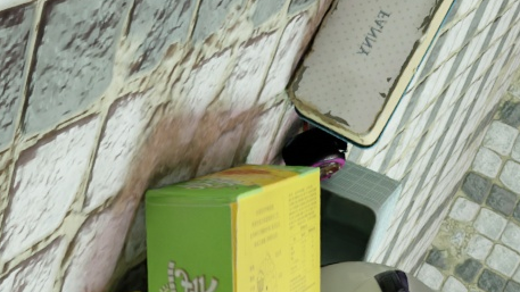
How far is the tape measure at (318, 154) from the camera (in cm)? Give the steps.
Endpoints: (288, 142), (344, 165)
True span ≈ 5.6 cm
Span in the image = √((344 - 288)² + (165 - 142)²) = 61 px
Focal length ≈ 1040 px
Distance from the camera = focal length × true span / span in the image = 1040 × 5.6 / 61 = 95.5 cm
